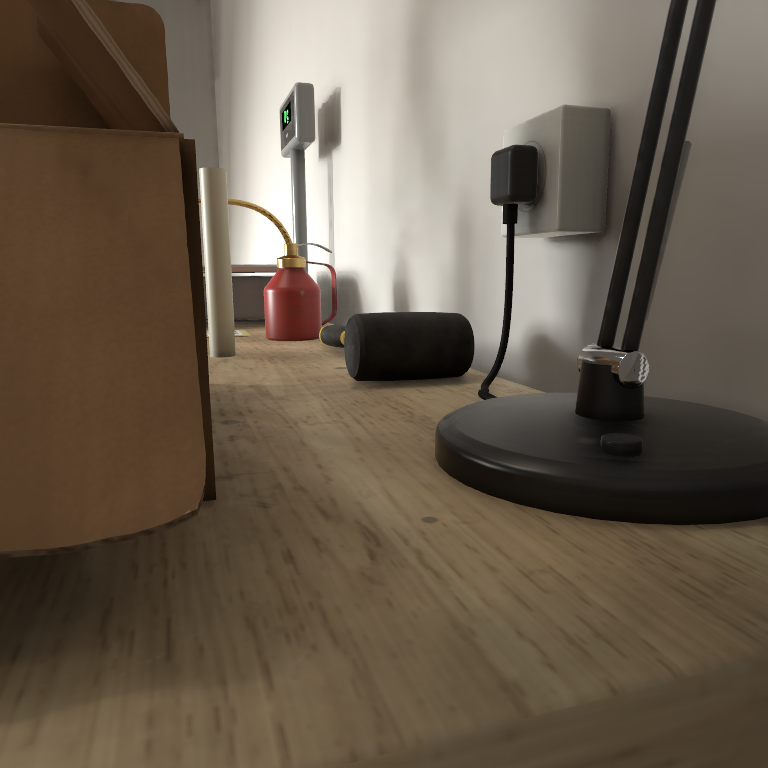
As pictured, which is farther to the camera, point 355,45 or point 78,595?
point 355,45

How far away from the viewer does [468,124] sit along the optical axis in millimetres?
645

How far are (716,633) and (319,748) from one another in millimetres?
105

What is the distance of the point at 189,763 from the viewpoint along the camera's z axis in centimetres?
12.0

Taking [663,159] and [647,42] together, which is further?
[647,42]

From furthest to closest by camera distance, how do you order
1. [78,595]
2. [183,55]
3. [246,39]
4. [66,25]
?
1. [183,55]
2. [246,39]
3. [66,25]
4. [78,595]

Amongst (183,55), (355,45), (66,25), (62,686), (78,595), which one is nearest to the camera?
(62,686)

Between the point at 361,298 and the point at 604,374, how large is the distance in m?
0.791

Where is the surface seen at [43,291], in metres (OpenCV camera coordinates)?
(-0.098, -0.027, 0.181)

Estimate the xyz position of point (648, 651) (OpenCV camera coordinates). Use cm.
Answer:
(6.4, 6.5, 15.3)

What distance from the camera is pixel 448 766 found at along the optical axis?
0.416ft

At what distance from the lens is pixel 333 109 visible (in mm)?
1155

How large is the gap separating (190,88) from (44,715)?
13.572 ft

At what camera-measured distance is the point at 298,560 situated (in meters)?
0.204

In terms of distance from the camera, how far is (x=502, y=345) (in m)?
0.493

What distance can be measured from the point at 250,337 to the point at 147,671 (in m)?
0.779

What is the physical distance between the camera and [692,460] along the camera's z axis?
0.799 feet

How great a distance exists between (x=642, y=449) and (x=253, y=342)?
2.142ft

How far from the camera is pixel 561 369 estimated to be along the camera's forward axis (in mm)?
515

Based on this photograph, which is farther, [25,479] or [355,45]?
[355,45]

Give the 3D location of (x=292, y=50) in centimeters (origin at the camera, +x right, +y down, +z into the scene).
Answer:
(-21.5, -78.3, 147.9)

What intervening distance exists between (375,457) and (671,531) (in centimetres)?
14.1

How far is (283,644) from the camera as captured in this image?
6.21 inches
